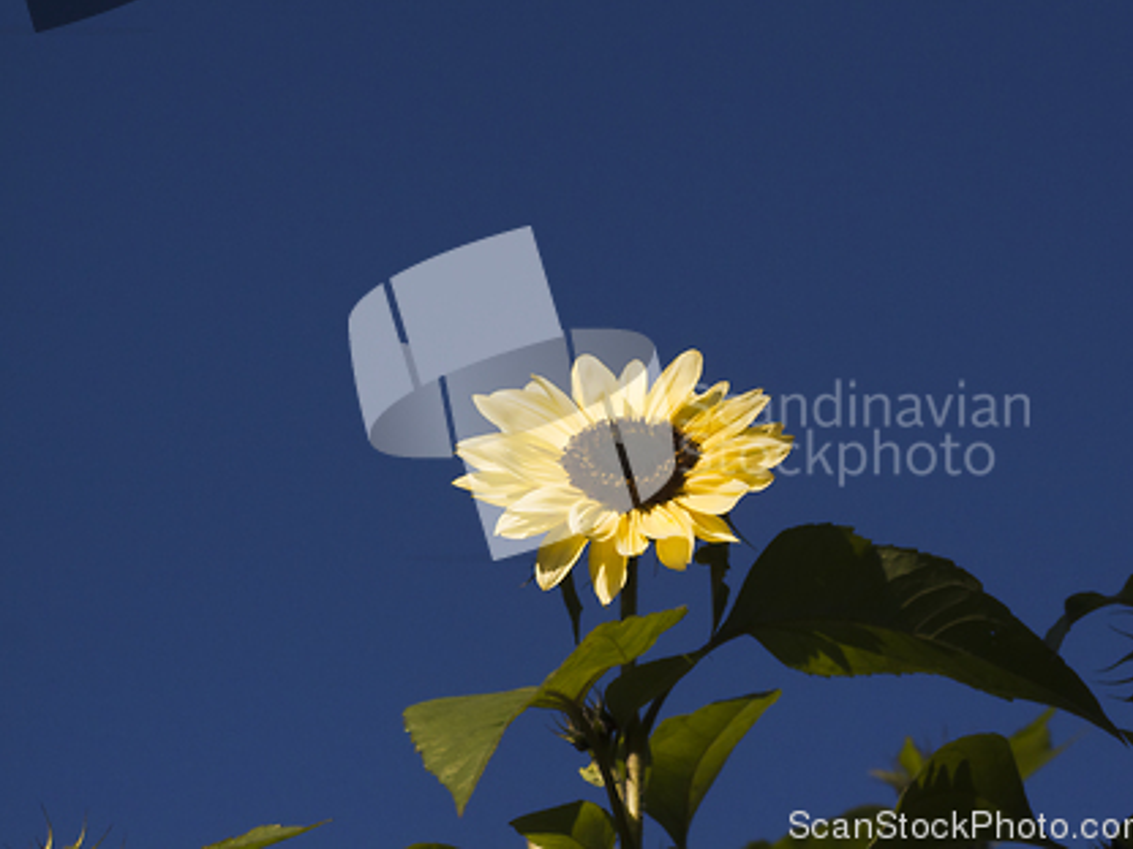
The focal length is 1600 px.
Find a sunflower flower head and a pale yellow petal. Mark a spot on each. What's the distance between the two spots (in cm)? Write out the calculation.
Sunflower flower head: at (619, 466), depth ≈ 60.8 cm
Pale yellow petal: at (725, 417), depth ≈ 62.2 cm
Offset across the image ≈ 4.5 cm
Depth offset = 62.2 - 60.8 = 1.4 cm
Total distance = sqrt(offset across the image^2 + depth offset^2) = sqrt(4.5^2 + 1.4^2) = 4.7 cm
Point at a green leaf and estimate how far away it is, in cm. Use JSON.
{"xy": [894, 619], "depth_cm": 54.4}
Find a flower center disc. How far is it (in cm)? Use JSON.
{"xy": [630, 463], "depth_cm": 61.0}
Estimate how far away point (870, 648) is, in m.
0.55
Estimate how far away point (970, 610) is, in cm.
53.7
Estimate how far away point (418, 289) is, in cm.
72.1
